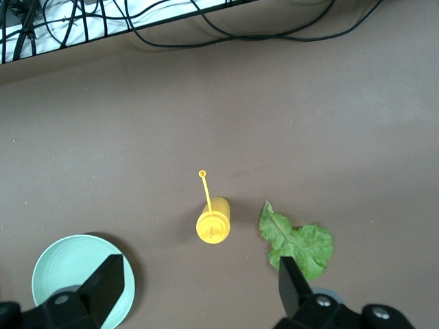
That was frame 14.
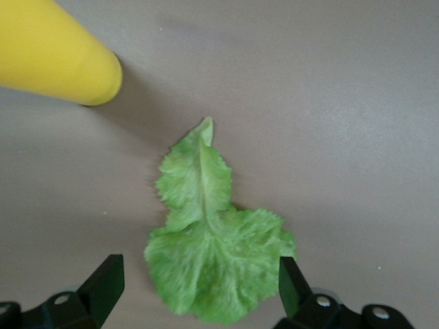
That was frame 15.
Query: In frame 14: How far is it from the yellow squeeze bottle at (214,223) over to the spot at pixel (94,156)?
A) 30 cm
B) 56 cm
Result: A) 30 cm
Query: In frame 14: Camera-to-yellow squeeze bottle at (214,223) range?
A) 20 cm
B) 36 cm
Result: B) 36 cm
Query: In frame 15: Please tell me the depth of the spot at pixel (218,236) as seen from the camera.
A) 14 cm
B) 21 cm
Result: B) 21 cm
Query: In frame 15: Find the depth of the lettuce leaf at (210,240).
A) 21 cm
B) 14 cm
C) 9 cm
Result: A) 21 cm
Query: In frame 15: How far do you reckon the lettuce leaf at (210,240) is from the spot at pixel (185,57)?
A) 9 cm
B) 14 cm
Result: B) 14 cm
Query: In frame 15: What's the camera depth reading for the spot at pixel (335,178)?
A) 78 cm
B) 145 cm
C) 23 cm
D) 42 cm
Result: C) 23 cm
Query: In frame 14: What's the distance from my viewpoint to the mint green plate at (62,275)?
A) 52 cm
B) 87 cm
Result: A) 52 cm
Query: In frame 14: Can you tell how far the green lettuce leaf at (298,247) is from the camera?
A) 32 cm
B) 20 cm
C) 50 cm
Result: C) 50 cm
